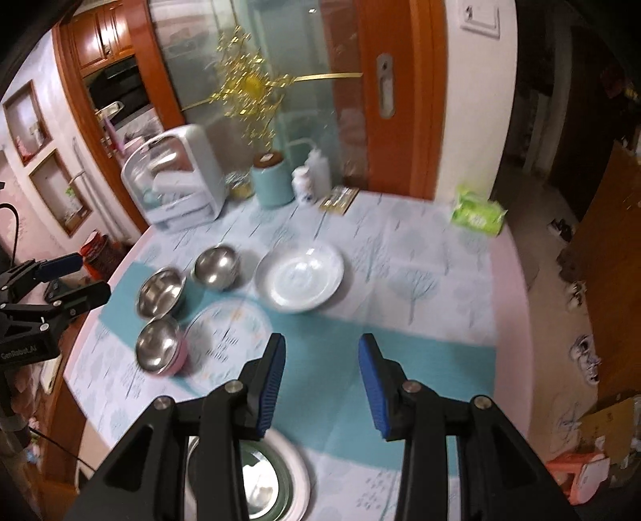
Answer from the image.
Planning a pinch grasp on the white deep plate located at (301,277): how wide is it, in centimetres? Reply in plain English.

The real width of the white deep plate located at (301,277) is roughly 18.5 cm.

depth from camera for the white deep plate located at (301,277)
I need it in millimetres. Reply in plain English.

The z-distance from the camera to the white deep plate located at (301,277) is 500 mm.

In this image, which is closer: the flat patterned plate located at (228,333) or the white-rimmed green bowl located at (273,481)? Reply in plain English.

Between the flat patterned plate located at (228,333) and the white-rimmed green bowl located at (273,481), the lens is nearest to the white-rimmed green bowl.

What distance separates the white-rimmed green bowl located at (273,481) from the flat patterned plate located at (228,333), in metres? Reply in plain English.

The flat patterned plate located at (228,333) lies at a distance from the white-rimmed green bowl located at (273,481) of about 0.285 m.

